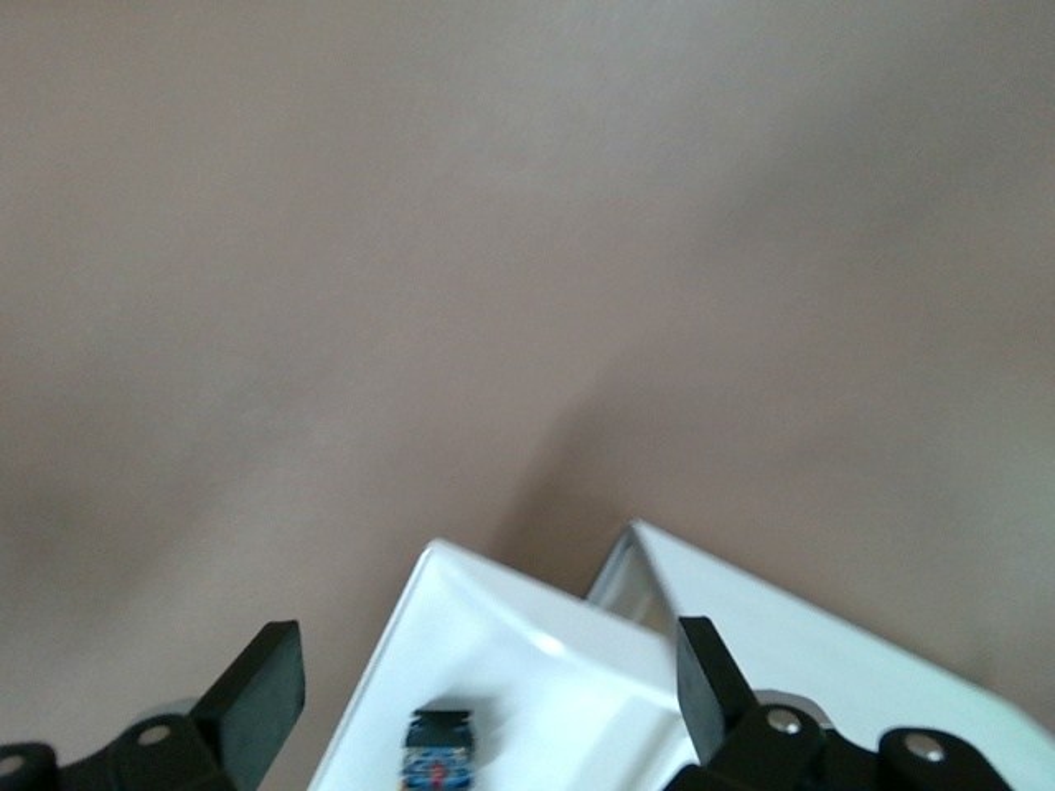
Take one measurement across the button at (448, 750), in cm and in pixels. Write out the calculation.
True size ≈ 3.5 cm
Endpoints: (404, 750), (473, 750)
Apparent size = 473 - 404 = 69 px
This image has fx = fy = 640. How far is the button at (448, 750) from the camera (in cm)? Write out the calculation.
Distance = focal length * true size / apparent size = 640 * 3.5 / 69 = 32.5 cm
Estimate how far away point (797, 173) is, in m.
0.432
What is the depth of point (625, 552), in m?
0.461
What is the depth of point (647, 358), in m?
0.456
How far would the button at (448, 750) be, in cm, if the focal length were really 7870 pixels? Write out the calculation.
Distance = focal length * true size / apparent size = 7870 * 3.5 / 69 = 399.2 cm
